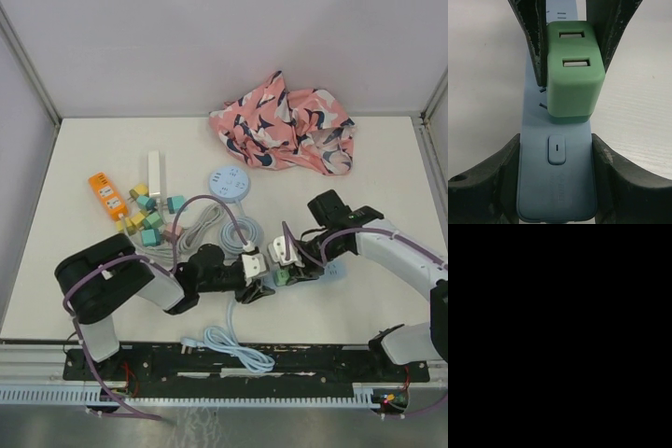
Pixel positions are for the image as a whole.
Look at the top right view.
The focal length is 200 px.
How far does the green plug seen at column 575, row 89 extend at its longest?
Probably 49 mm.

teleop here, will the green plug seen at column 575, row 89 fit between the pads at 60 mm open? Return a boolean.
true

